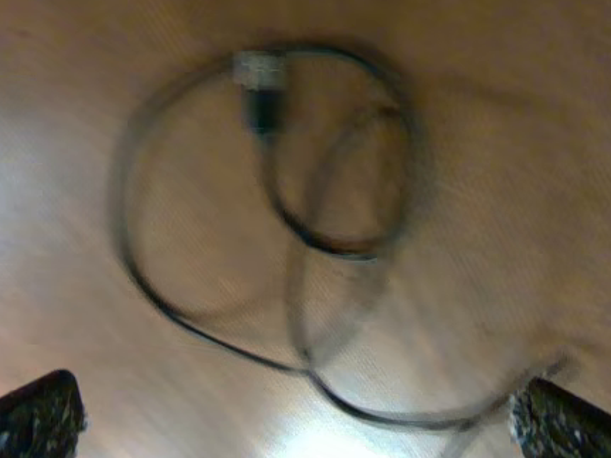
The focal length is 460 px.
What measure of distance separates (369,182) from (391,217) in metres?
0.018

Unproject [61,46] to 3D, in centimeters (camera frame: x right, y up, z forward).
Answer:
(-10.1, 7.6, 19.3)

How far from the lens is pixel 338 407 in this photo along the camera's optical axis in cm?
23.2

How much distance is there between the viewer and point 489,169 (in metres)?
0.184

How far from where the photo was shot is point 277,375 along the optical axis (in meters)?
0.231

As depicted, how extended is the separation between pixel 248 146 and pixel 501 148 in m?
0.102

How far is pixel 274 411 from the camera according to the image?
239mm

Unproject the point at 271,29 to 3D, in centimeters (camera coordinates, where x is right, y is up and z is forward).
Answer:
(-1.3, 7.7, 17.9)

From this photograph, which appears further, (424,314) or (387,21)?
(424,314)

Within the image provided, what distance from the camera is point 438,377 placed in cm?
21.8

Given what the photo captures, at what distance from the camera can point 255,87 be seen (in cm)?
18.6

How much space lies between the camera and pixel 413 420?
22.8 centimetres

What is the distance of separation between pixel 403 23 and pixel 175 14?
0.089 metres

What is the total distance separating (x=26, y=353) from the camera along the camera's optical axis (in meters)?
0.250

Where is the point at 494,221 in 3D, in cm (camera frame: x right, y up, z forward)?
(7.9, 0.3, 19.1)

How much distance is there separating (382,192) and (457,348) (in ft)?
0.271

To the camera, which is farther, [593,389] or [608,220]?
[593,389]

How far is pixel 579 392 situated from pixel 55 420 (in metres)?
0.218

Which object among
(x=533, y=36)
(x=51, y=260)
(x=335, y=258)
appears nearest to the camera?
(x=533, y=36)

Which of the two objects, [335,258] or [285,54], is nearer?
[285,54]

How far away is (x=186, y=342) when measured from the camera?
0.232 meters

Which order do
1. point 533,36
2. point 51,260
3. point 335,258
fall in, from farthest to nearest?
point 51,260, point 335,258, point 533,36

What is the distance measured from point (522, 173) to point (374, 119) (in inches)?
2.47
